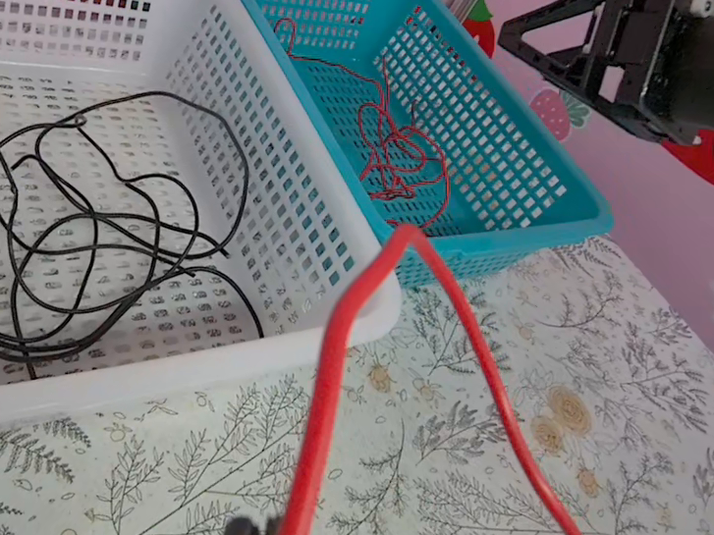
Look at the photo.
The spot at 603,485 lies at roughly 54.4 cm from the camera.
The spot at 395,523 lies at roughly 43.2 cm from the camera.
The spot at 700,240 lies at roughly 78.1 cm from the camera.
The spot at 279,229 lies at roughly 45.3 cm from the camera.
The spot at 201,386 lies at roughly 29.2 cm from the camera.
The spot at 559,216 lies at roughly 59.9 cm from the camera.
